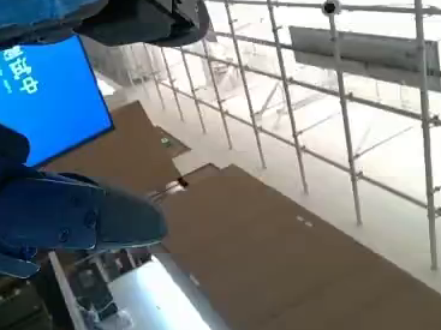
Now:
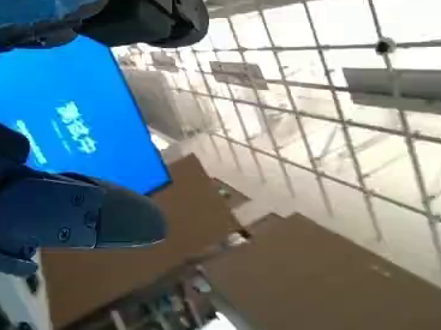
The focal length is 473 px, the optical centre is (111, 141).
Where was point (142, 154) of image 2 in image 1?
[87, 100]
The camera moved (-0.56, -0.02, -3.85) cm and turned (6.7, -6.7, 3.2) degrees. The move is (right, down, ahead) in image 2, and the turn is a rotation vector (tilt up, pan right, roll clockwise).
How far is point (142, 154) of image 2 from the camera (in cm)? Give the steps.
In image 1: (87, 100)
Lens distortion: small
Without the rotation = (87, 100) rotated by (-6.7, 6.7, -3.2) degrees = (142, 155)
Shift in y = 155 - 154 = 1 px, too small to triangulate
Depth ≈ 130.8 cm
